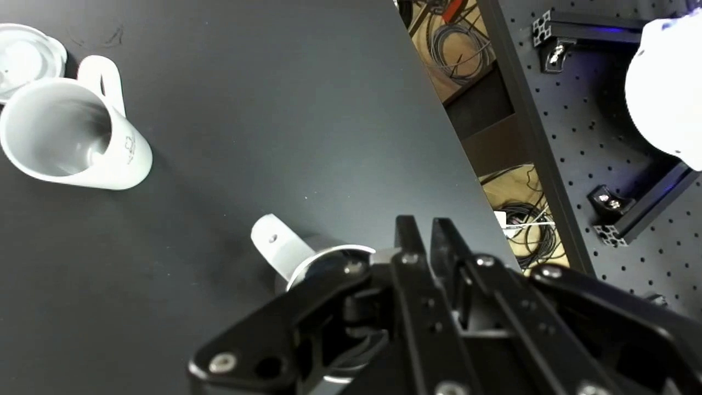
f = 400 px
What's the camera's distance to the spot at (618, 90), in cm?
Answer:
51.5 cm
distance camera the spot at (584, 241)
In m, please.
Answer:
0.489 m
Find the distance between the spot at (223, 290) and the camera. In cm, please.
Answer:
45.8 cm
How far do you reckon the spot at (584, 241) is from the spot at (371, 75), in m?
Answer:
0.333 m
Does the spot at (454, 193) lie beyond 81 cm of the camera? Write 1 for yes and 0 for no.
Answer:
0
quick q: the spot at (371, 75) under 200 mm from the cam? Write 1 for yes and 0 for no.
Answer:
0
